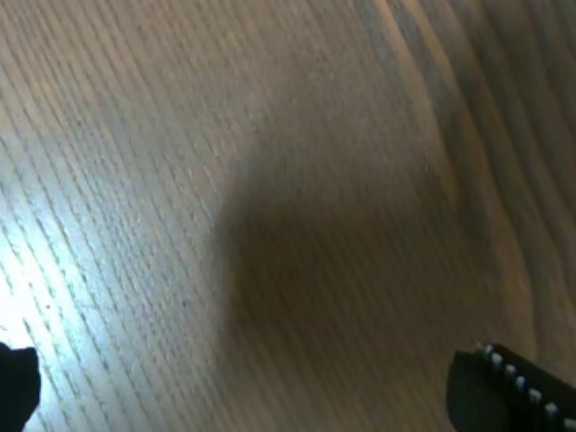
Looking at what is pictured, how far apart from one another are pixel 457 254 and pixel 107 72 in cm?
13.3

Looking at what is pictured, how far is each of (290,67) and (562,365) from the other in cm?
13.9

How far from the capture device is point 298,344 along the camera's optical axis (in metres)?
0.182

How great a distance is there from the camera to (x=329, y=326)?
18.3cm

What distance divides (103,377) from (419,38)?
0.156 m

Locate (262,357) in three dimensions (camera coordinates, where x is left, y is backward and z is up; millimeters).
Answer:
(9, -180, -47)

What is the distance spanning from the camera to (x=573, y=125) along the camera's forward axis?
0.626 ft

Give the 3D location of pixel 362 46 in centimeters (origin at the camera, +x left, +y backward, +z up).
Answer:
(-2.5, -18.0, 5.8)

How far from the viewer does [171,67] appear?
172 mm

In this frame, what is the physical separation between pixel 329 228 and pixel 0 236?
4.28 inches

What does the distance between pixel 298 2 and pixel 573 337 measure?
0.491ft

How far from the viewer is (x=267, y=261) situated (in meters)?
0.179

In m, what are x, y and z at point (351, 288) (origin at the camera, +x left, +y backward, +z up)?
(-0.021, -0.183, -0.024)

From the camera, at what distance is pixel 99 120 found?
0.170m

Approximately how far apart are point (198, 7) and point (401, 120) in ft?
0.257

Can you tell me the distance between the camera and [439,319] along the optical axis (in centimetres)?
18.8

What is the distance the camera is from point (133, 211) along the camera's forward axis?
17.3cm

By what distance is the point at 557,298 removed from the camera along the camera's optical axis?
0.632 feet

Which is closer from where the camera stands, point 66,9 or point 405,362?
point 66,9
